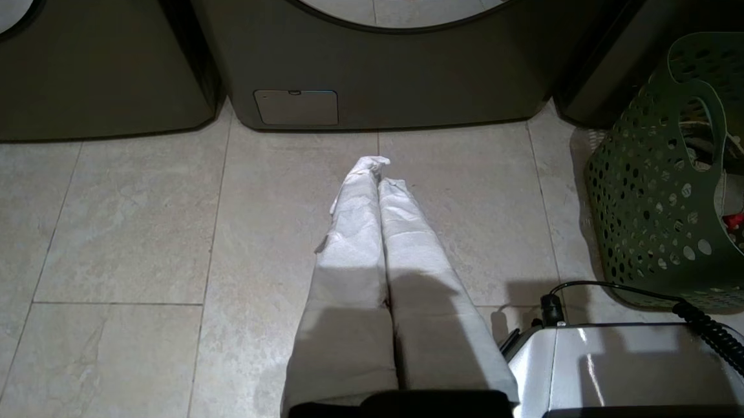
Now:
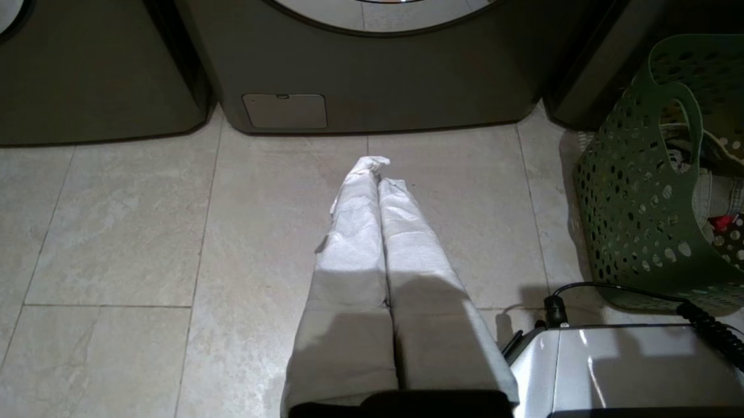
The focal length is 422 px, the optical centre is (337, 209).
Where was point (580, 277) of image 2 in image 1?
[592, 275]
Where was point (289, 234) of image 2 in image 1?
[300, 232]
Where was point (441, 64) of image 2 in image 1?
[456, 61]
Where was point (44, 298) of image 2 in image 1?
[53, 296]
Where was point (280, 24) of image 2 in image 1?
[296, 19]
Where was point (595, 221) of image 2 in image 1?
[607, 219]
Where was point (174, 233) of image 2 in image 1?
[184, 230]
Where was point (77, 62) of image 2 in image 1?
[88, 57]
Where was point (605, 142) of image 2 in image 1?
[619, 140]
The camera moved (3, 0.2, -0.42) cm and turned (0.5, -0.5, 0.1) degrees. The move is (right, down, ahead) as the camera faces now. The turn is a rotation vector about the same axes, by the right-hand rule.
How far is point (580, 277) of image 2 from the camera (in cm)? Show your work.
In image 1: (592, 275)
Lens distortion: small
With the camera's turn undone = (592, 275) rotated by (-0.5, 0.5, -0.1) degrees = (598, 279)
Parallax in x = 598 − 580 = 18 px
Pixels from centre = 598 − 337 = 261 px
Depth = (focal length × move right − pixels from centre × move ahead) ÷ parallax = (422 × 3 − 261 × (-0.42)) ÷ 18 = (1266 − (-109.62)) ÷ 18 = 1375.62 ÷ 18 = 76.4 cm
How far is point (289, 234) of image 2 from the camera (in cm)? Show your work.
In image 1: (300, 232)
Lens distortion: small
With the camera's turn undone = (300, 232) rotated by (-0.5, 0.5, -0.1) degrees = (304, 236)
Parallax in x = 304 − 289 = 15 px
Pixels from centre = 304 − 337 = -33 px
Depth = (focal length × move right − pixels from centre × move ahead) ÷ parallax = (422 × 3 − (-33) × (-0.42)) ÷ 15 = (1266 − 13.86) ÷ 15 = 1252.14 ÷ 15 = 83.5 cm
